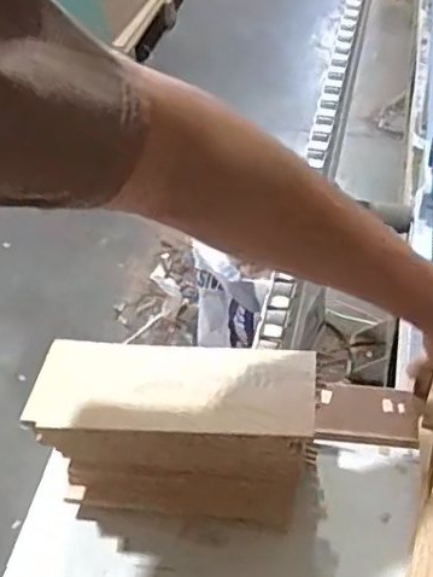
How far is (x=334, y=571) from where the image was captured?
655 millimetres

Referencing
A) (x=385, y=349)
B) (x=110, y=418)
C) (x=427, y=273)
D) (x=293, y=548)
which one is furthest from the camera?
(x=385, y=349)

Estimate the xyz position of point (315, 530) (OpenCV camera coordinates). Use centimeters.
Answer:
(10.5, 25.3, 68.4)

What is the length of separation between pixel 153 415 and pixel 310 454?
0.236 metres

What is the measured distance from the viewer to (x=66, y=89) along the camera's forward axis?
13.24 inches

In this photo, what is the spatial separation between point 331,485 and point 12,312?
1.568 m

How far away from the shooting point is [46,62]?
1.096 feet

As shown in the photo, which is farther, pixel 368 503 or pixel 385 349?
pixel 385 349

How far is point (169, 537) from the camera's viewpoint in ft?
2.279

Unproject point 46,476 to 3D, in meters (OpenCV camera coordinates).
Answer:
(-0.165, 0.188, 0.692)

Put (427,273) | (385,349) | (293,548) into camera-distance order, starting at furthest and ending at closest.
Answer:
(385,349) → (293,548) → (427,273)

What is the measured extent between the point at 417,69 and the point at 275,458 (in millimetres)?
1544

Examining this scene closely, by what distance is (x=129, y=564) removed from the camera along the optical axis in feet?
2.226

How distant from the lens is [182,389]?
615 mm

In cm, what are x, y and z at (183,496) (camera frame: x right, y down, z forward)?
(-3.0, 21.2, 68.4)

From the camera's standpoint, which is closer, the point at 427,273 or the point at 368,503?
the point at 427,273

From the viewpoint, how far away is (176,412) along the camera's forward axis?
58.0 cm

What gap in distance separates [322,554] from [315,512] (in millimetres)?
45

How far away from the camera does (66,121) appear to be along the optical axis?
1.113 ft

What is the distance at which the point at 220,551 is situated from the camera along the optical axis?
26.84 inches

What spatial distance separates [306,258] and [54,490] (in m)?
0.382

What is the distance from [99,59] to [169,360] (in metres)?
0.334
